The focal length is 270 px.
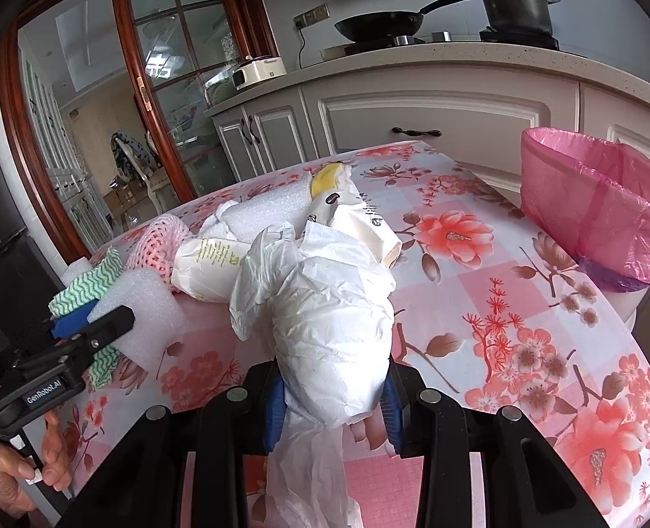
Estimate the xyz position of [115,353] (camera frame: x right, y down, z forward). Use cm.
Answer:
(-20.8, 8.5, 20.0)

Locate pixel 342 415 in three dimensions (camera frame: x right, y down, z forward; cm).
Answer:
(0.6, 4.9, 7.9)

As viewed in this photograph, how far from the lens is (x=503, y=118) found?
1.284 feet

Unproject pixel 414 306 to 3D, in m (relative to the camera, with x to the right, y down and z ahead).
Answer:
(0.061, 0.029, 0.178)

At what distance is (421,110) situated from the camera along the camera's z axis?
1.701 feet

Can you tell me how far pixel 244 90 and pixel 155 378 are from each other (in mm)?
1452

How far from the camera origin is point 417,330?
0.535ft

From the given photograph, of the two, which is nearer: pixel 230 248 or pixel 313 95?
pixel 230 248

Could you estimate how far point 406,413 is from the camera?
70 mm

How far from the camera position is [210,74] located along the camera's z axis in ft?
4.117

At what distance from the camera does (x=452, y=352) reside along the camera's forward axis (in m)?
0.144

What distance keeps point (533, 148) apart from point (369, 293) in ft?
0.807

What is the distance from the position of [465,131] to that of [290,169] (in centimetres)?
37.3

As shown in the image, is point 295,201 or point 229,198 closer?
point 295,201

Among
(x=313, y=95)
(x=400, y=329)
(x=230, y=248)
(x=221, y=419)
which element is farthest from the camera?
(x=313, y=95)

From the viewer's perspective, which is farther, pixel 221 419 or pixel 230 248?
pixel 230 248

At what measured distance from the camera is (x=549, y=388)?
0.103 metres

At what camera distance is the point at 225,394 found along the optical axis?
0.077m

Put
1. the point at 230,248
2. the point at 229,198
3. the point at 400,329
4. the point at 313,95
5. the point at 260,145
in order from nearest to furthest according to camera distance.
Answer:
the point at 400,329 → the point at 230,248 → the point at 229,198 → the point at 313,95 → the point at 260,145

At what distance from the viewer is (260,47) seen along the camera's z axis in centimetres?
128.9

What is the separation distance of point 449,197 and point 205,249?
0.254m

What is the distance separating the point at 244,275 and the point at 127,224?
13.547 ft

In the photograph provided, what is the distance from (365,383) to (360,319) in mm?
21
